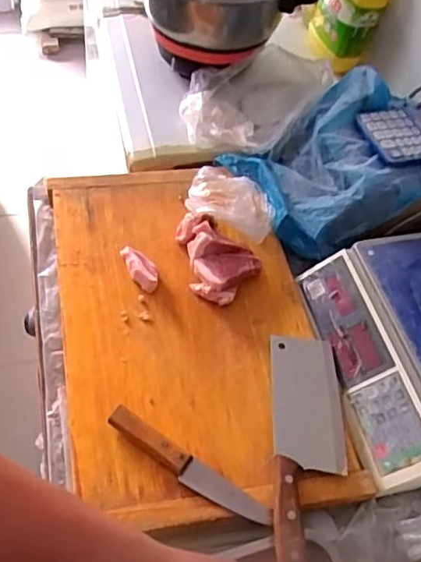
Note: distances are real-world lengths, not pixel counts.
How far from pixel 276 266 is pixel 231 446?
319mm

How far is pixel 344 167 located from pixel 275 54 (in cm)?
34.5

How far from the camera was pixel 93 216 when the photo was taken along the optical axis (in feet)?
3.123

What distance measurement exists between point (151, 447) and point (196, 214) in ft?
1.261

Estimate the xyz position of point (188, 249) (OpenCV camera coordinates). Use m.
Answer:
(-0.036, -0.050, 0.876)

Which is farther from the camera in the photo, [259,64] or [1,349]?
[1,349]

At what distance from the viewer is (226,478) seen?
66.7cm

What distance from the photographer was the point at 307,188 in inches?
37.42

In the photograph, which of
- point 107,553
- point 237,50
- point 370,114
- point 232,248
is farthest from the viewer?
point 237,50

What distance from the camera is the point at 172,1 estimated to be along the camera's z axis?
1072mm

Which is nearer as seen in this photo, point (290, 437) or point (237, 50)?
point (290, 437)

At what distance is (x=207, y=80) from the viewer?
3.713 feet

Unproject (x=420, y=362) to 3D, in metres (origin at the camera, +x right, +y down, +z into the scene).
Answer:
(0.272, 0.107, 0.734)

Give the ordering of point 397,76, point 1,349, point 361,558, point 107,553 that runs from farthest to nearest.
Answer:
point 1,349
point 397,76
point 361,558
point 107,553

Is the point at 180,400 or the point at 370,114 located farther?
the point at 370,114

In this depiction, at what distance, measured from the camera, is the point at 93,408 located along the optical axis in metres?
0.707

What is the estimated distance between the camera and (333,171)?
93.8 cm

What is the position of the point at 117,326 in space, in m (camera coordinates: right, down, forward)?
(-0.135, 0.065, 0.793)

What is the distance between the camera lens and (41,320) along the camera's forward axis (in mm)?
818

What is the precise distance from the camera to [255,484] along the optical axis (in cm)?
67.8

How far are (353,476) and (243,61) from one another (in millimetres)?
824

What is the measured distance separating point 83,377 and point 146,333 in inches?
4.46

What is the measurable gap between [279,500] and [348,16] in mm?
1020
